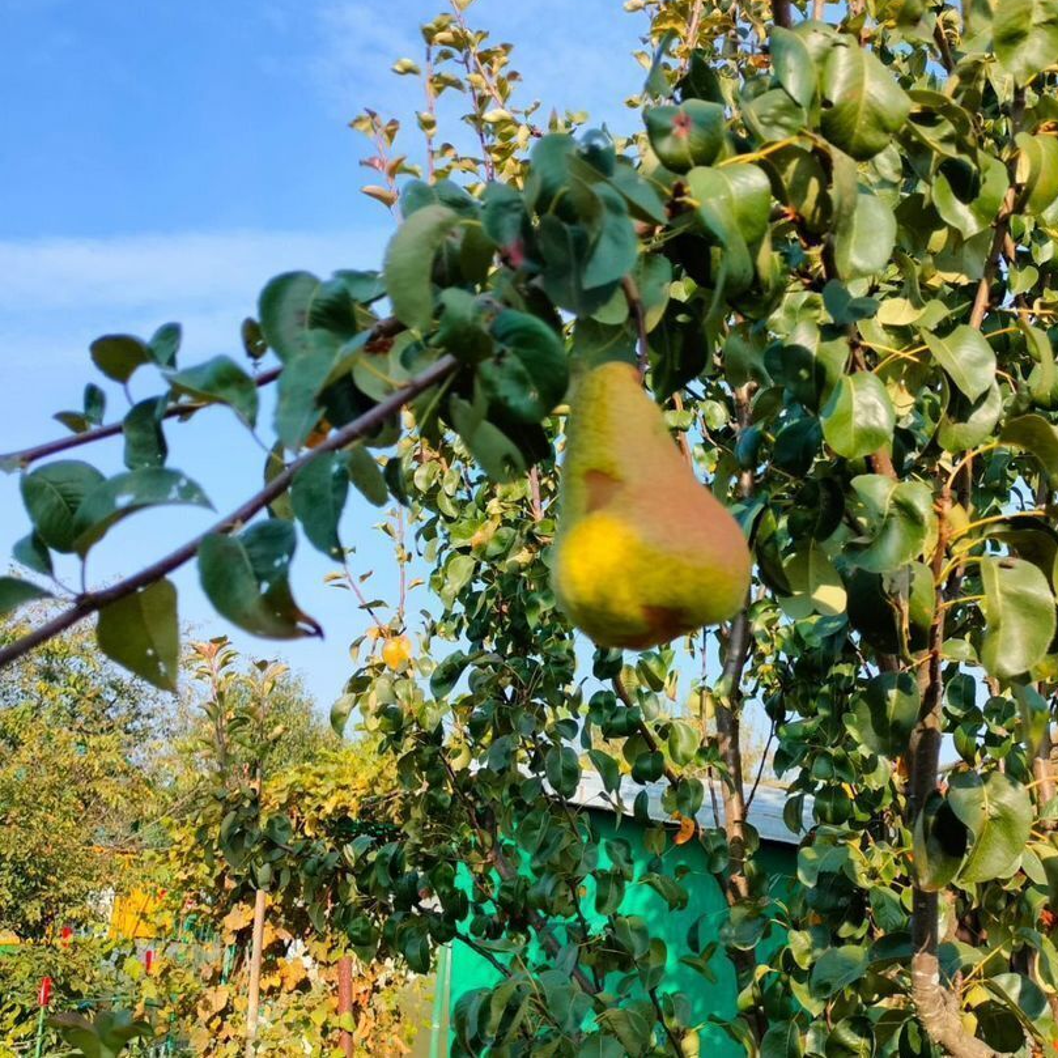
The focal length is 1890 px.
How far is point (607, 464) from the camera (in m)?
0.818
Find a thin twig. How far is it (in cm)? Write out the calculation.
Location: (640, 326)
Endpoints: (629, 273), (644, 382)
Size in pixels = √((644 − 629)² + (382 − 273)²) = 110 px
Actual size ≈ 4.8 cm
Depth = focal length × actual size / size in pixels = 1890 × 4.8 / 110 = 82.5 cm
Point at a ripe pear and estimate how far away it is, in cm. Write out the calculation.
Location: (638, 525)
Endpoints: (594, 368), (670, 640)
Size in pixels = √((670 − 594)² + (640 − 368)²) = 282 px
Actual size ≈ 12.0 cm
Depth = focal length × actual size / size in pixels = 1890 × 12.0 / 282 = 80.4 cm
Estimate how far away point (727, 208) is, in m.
0.843
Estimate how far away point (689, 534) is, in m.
0.796
